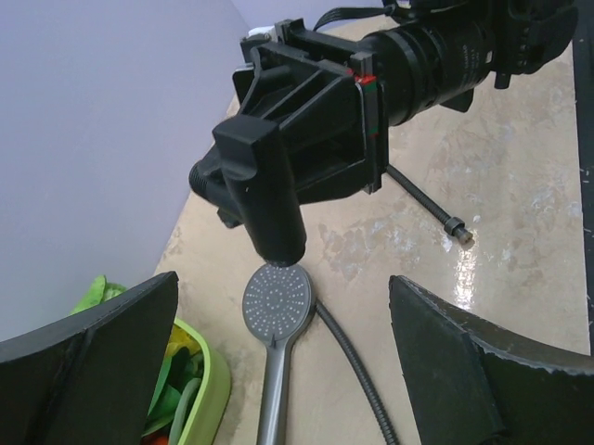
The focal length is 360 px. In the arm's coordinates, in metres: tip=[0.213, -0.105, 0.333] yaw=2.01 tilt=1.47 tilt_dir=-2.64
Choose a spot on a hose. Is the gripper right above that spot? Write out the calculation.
Hose: at (380, 413)
Where the gripper would land: (455, 398)
Gap right in the image ≈ -0.078 m
Gap up in the image ≈ -0.009 m
Image right, in the arm's axes = (cos(yaw), sin(yaw)) = (cos(2.01), sin(2.01)) = (-0.425, 0.905)
Image up, in the arm's axes = (-sin(yaw), cos(yaw)) = (-0.905, -0.425)
Move = gap right · image right + gap up · image up = -0.078 · (-0.425, 0.905) + (-0.009) · (-0.905, -0.425) = (0.041, -0.067) m
Goal = tip + move = (0.213, -0.105) + (0.041, -0.067) = (0.254, -0.172) m
Distance to move = √(0.041² + (-0.067)²) = 0.079 m
Lined up (within 0.02 m)? 0.079 ≥ 0.02, so no
